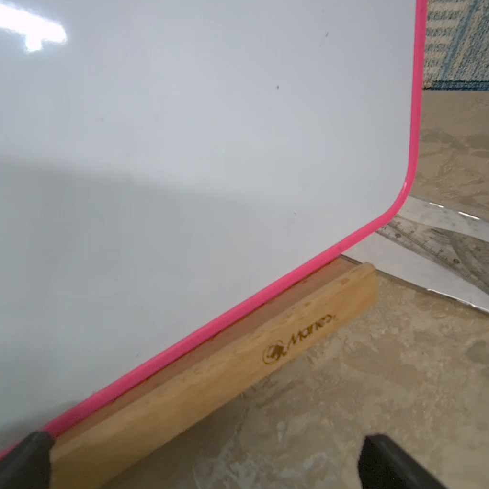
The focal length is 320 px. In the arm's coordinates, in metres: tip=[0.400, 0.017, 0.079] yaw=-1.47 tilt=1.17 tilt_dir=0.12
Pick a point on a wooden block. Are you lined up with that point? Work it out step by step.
Wooden block: at (214, 371)
Where the gripper would land if it went straight down: (216, 484)
Offset right in the image: about 0.000 m
Offset up in the image: about 0.024 m
Image right, in the arm's axes = (cos(yaw), sin(yaw)) = (cos(-1.47), sin(-1.47)) = (0.101, -0.995)
Image up, in the arm's axes = (-sin(yaw), cos(yaw)) = (0.995, 0.101)
Move = offset right * image right + offset up * image up = 0.000 * (0.101, -0.995) + 0.024 * (0.995, 0.101) = (0.024, 0.002) m
Target = tip + move = (0.400, 0.017) + (0.024, 0.002) = (0.424, 0.019) m
Length of the move = sqrt(0.024^2 + 0.002^2) = 0.024 m
Lined up (within 0.02 m)? 0.024 >= 0.02, so no
